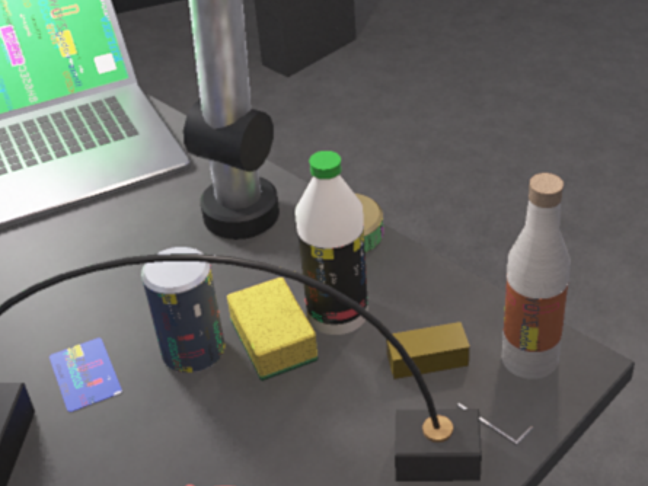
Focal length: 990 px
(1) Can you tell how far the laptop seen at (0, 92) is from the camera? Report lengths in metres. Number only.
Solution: 1.41
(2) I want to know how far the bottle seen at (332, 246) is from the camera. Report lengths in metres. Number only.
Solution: 0.99
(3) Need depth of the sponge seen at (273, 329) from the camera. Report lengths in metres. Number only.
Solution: 1.03
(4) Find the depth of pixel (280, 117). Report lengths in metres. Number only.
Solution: 2.90
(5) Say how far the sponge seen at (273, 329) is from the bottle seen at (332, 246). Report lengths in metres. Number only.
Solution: 0.11
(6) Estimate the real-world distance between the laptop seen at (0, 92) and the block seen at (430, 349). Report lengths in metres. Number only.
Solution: 0.75
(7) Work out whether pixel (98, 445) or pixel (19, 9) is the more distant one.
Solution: pixel (19, 9)
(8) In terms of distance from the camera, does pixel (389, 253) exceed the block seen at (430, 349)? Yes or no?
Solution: Yes
